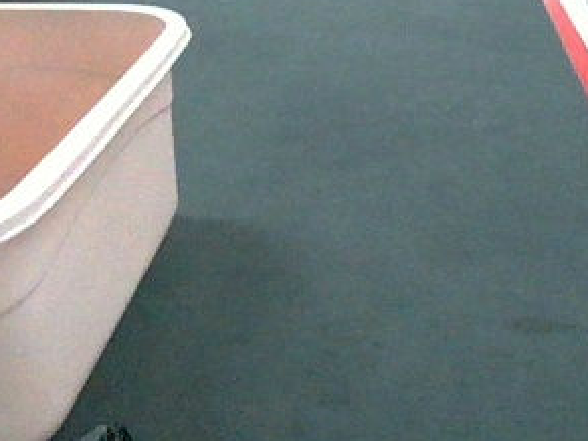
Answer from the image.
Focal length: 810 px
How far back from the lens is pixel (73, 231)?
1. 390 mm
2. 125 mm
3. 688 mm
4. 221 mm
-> 1.
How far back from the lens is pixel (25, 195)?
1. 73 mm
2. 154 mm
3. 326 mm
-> 3.
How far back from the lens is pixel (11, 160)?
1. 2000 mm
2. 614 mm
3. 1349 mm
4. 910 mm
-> 2.
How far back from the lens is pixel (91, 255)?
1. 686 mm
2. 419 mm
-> 2.
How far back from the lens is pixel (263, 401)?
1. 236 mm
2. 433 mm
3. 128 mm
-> 2.
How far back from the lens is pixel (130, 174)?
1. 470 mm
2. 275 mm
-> 1.
